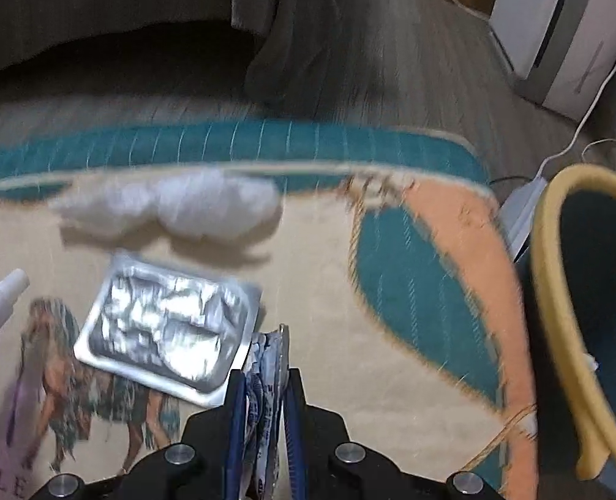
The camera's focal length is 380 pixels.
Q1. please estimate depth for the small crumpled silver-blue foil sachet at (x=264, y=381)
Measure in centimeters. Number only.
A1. 10.9

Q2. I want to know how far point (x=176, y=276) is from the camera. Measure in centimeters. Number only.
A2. 19.8

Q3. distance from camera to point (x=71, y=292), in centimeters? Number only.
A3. 20.0

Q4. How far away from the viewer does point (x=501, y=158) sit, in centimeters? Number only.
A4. 64.3

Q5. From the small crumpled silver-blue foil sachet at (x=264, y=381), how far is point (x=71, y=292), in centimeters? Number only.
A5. 16.2

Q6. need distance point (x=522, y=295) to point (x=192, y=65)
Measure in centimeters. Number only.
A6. 77.8

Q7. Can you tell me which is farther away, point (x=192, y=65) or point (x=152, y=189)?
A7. point (x=192, y=65)

